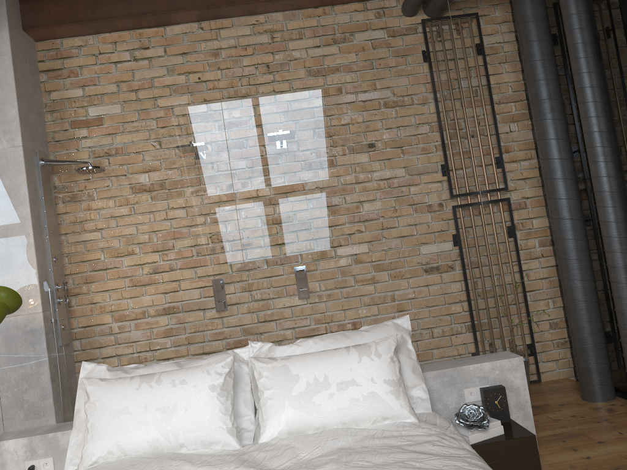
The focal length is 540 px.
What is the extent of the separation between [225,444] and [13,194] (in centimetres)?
184

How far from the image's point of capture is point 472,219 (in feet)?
10.3

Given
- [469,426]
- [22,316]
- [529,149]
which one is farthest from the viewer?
[529,149]

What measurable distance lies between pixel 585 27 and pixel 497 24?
1.31 m

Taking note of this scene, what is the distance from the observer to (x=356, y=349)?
8.45 ft

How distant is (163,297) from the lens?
3031 mm

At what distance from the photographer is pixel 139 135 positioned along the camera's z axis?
10.1 ft

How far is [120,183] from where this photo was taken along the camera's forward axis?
120 inches

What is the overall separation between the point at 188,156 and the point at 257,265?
73 centimetres

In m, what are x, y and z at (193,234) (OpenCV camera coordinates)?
(-0.67, -0.01, 3.06)

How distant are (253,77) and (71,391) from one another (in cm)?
203

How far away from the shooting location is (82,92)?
3.08 m

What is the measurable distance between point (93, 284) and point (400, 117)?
6.50 feet

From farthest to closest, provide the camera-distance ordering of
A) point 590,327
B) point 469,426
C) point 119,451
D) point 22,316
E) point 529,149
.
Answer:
1. point 529,149
2. point 590,327
3. point 22,316
4. point 469,426
5. point 119,451

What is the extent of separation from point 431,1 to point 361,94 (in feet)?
2.31

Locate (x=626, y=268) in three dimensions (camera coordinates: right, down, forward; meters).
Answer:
(1.75, 0.19, 3.04)

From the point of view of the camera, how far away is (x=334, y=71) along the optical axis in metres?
3.16

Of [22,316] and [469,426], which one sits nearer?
[469,426]

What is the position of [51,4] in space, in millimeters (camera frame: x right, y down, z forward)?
(-1502, -1319, 3108)

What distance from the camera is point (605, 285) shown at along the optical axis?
142 inches

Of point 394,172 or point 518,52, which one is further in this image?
point 518,52

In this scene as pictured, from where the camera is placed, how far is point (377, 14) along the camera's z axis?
3195 millimetres

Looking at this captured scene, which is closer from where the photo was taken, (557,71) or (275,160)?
(275,160)
